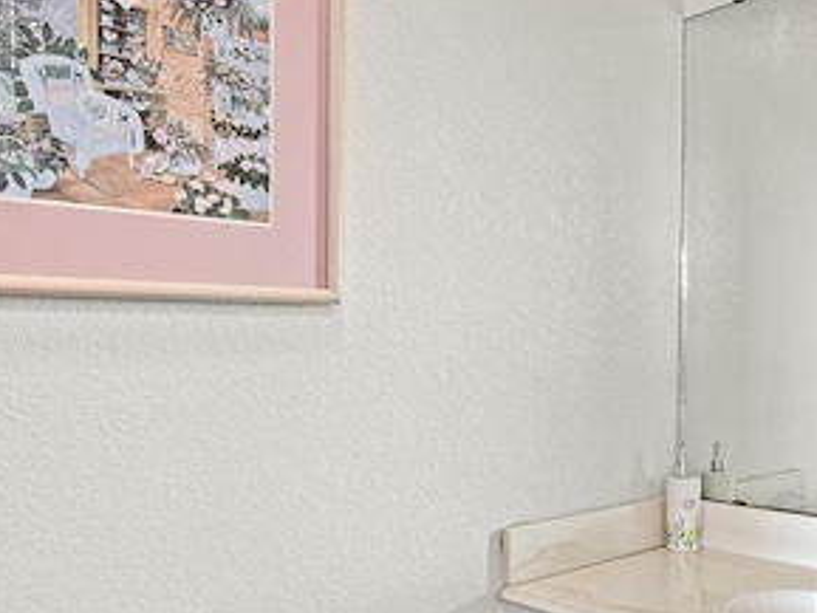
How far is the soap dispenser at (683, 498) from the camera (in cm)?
194.0
